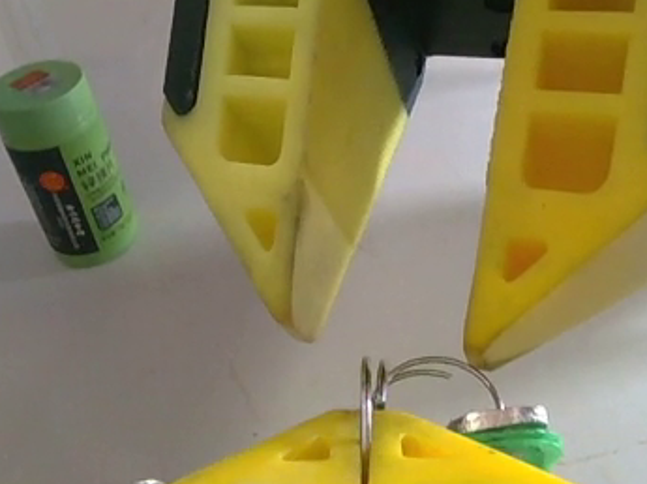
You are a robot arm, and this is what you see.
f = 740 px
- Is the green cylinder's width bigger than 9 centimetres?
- no
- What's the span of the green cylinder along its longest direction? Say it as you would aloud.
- twelve centimetres
